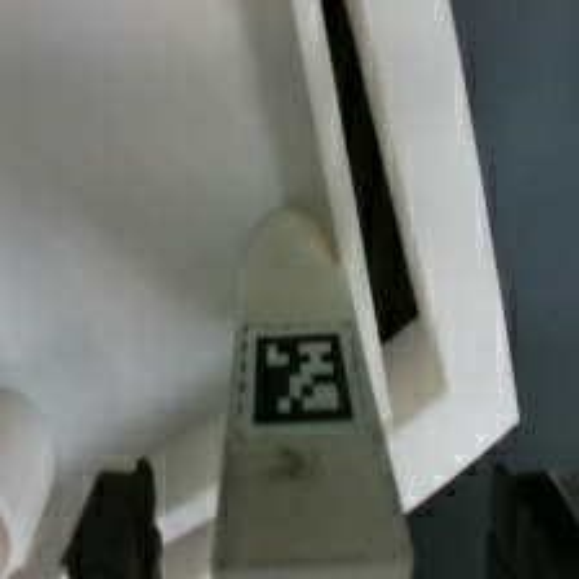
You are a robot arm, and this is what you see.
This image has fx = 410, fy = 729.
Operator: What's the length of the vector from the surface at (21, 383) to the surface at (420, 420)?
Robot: 14.1cm
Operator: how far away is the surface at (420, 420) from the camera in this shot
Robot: 13.2cm
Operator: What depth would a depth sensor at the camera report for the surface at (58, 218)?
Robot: 13.6cm
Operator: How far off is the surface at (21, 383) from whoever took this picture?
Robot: 14.9cm
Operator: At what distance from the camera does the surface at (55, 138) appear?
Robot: 13.0cm
